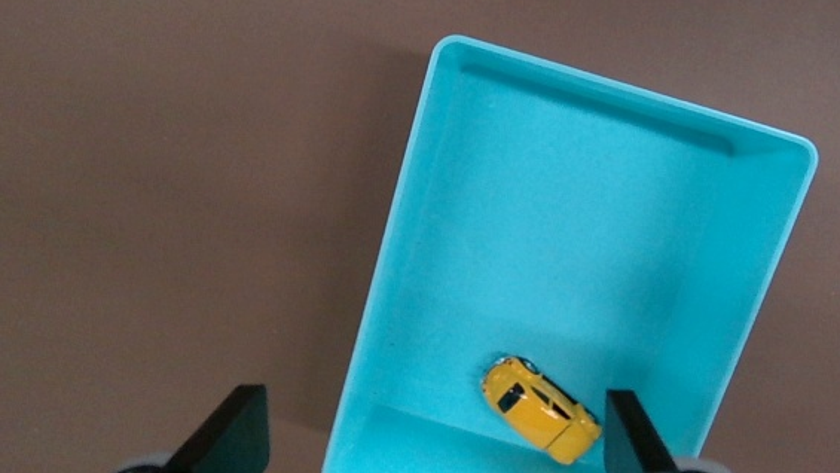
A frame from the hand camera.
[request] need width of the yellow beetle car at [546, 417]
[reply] Around 1.9 in
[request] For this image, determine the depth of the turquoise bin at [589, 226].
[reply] Around 18.0 in
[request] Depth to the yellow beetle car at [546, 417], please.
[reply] Around 17.9 in
